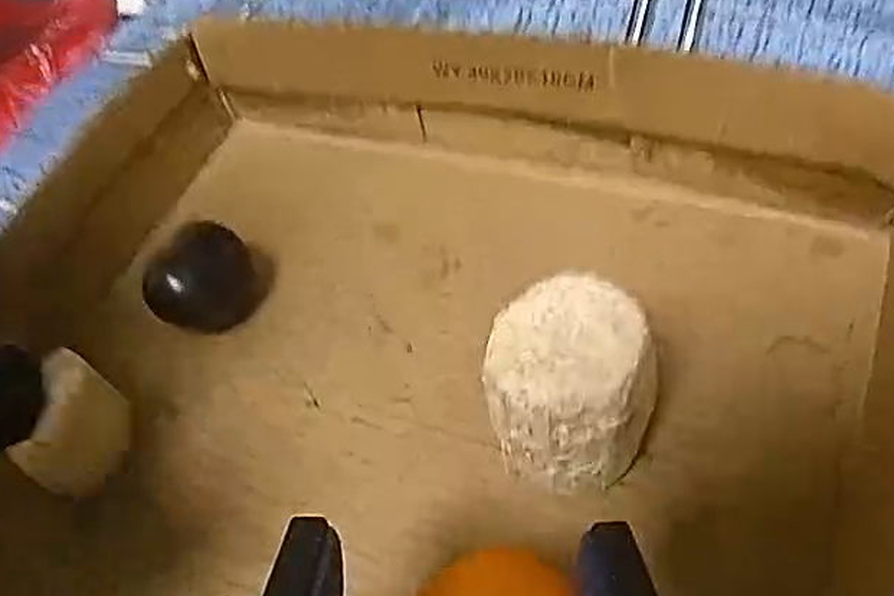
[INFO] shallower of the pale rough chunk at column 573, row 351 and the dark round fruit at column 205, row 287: the pale rough chunk
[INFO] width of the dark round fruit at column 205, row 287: 1.1 in
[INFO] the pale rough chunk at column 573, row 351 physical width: 1.2 in
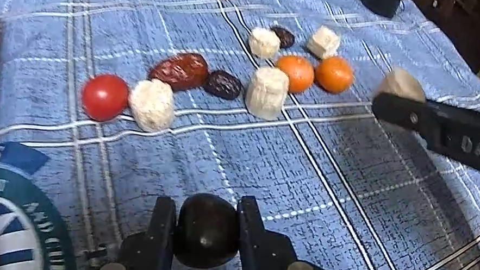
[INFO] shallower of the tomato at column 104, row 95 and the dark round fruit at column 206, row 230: the dark round fruit
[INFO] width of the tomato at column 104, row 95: 1.1 in
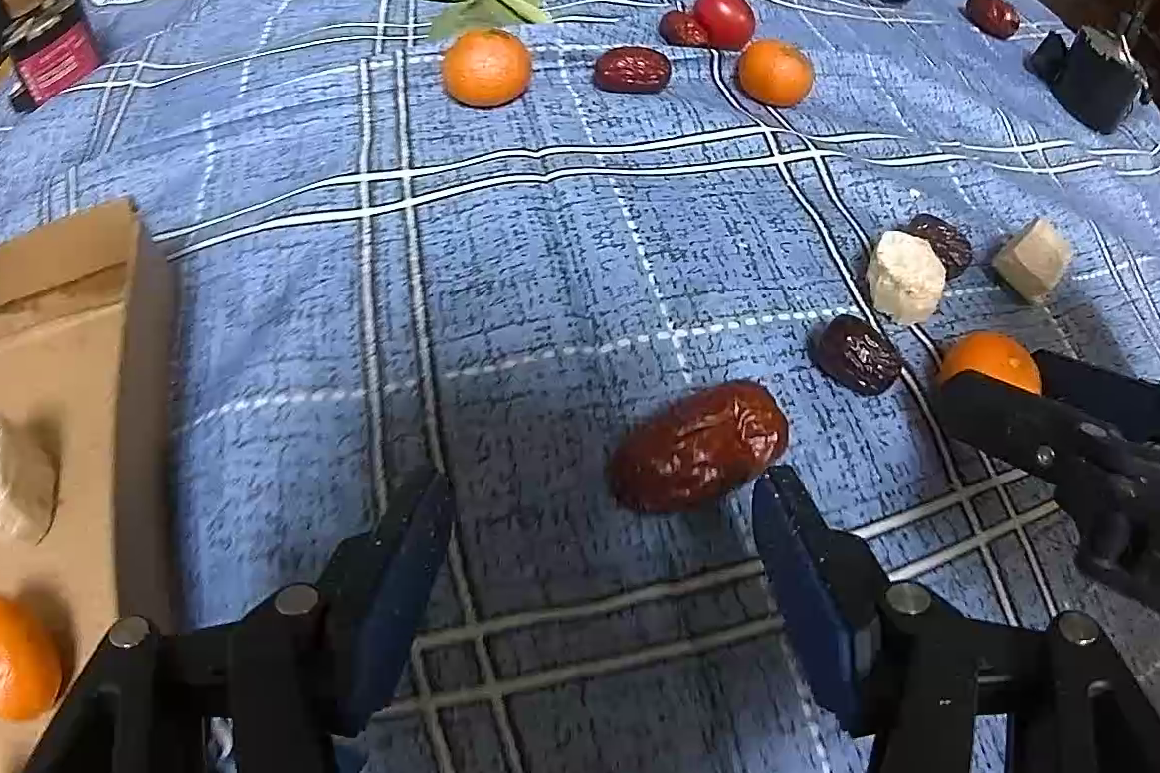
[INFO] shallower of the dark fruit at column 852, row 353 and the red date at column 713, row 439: the red date
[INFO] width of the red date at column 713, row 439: 0.9 in
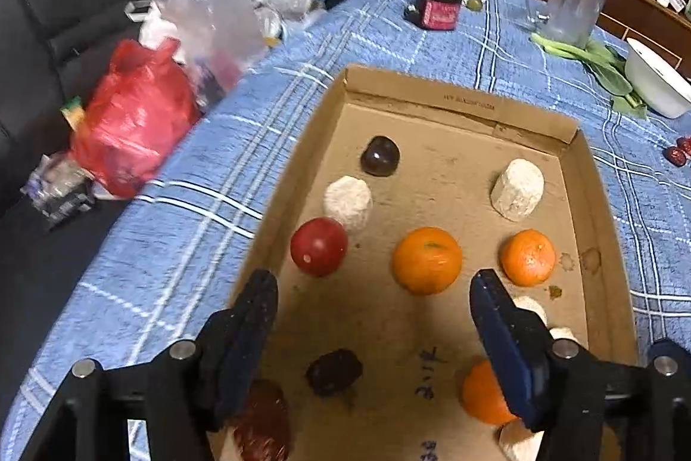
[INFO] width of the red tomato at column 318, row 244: 1.1 in
